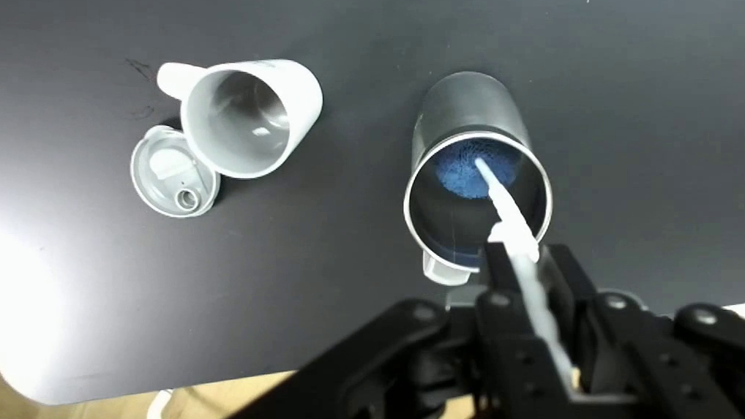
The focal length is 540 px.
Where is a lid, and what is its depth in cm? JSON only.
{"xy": [176, 181], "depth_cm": 53.8}
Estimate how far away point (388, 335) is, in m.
0.112
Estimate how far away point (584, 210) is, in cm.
54.9
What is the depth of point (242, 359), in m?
0.636
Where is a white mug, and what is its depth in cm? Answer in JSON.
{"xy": [250, 101], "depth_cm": 50.0}
